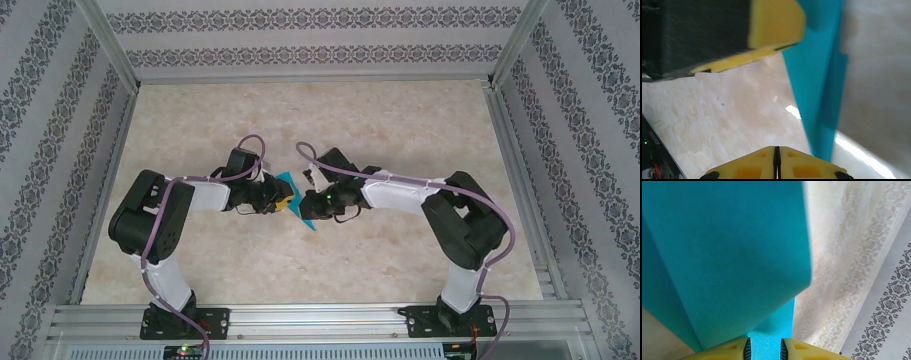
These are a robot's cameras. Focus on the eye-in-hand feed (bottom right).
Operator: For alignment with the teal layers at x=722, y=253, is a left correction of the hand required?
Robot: Yep.
